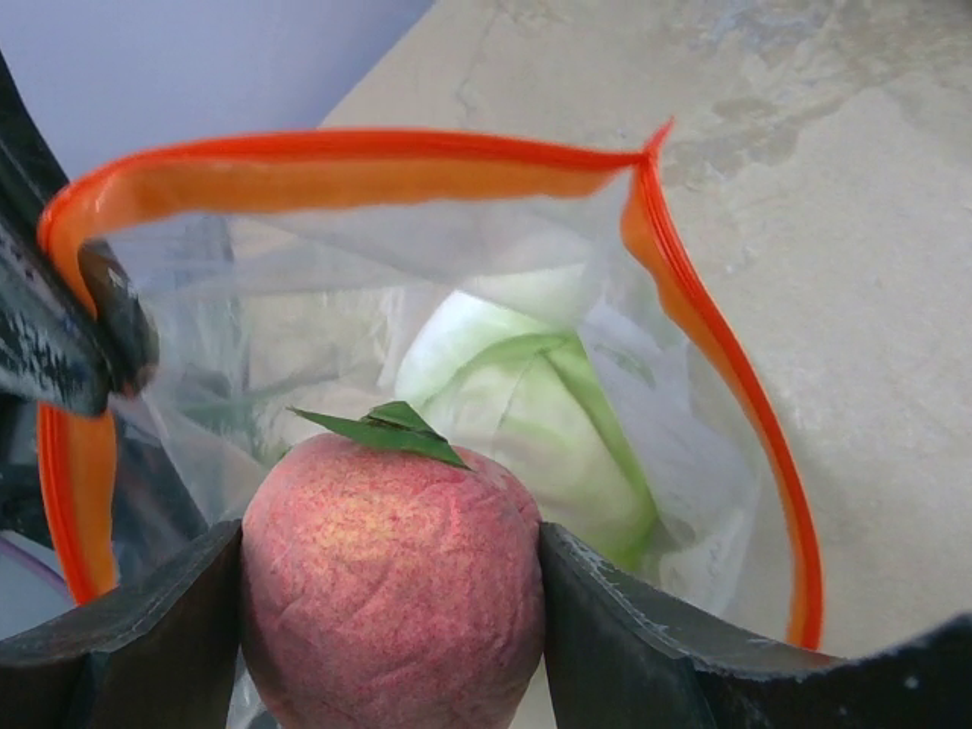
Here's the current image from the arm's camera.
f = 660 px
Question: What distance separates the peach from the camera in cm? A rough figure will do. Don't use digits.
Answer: Eleven centimetres

